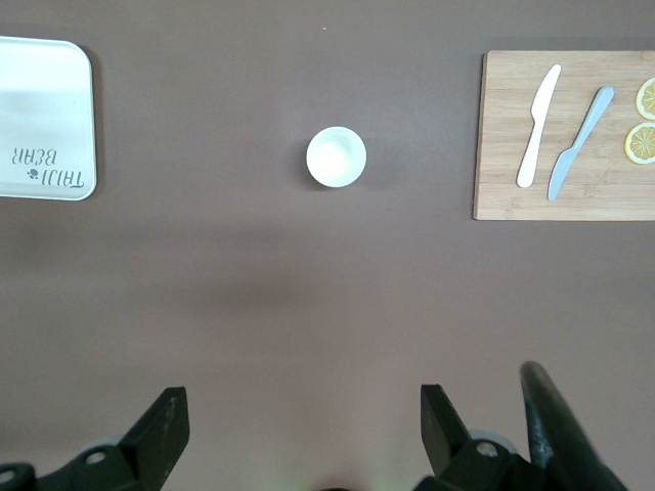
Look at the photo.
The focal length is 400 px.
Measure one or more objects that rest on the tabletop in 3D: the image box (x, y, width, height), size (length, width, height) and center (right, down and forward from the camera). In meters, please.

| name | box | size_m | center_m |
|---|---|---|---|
| white cup | [306, 127, 60, 60] | [0.075, 0.073, 0.067] | [0.012, -0.121, 0.554] |

